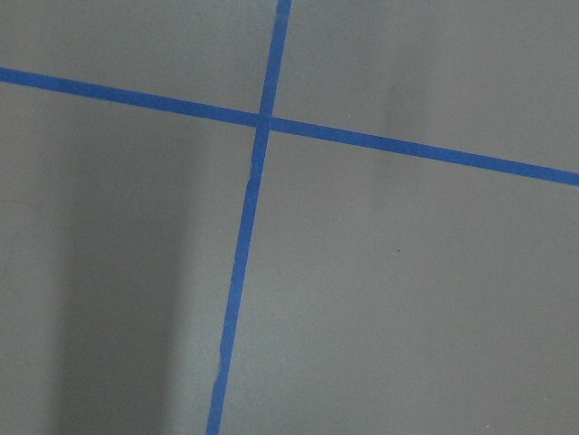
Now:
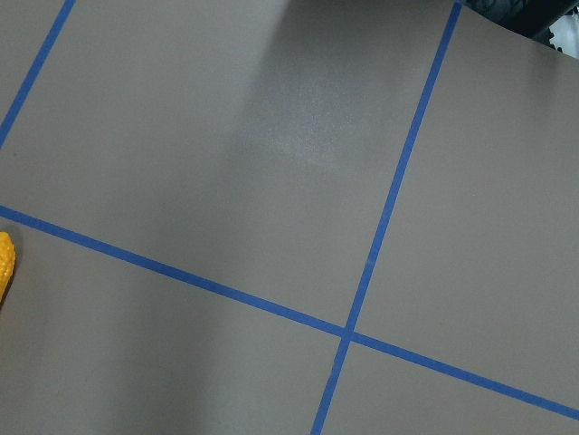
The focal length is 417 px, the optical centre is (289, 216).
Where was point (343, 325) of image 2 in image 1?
[257, 111]
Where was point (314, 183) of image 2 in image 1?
out of view
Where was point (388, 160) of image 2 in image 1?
out of view
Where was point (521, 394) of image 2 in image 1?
[512, 167]
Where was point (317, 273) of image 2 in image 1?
[209, 45]
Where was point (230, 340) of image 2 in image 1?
[105, 154]
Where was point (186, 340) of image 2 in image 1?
[47, 163]
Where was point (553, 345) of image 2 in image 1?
[553, 97]
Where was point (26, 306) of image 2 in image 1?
out of view
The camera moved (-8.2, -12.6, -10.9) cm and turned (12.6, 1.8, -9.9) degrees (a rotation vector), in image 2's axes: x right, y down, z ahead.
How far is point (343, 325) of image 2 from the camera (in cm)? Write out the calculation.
Same point in image 1: (257, 111)
Lens distortion: small
With the camera's turn undone = (257, 111) rotated by (-12.6, -1.8, 9.9) degrees = (255, 199)
Parallax in y = 199 - 325 = -126 px
Pixels from centre = 199 - 216 = -17 px
Depth = (focal length · move down - pixels from centre · move ahead) / parallax = (417 · (-12.6) - (-17) · (-10.9)) / (-126) = (-5254.2 - 185.3) / (-126) = -5439.5 / (-126) = 43.2 cm
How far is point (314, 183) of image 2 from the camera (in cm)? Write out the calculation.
Same point in image 1: out of view, so can't triangulate
Depth ≈ 45.1 cm
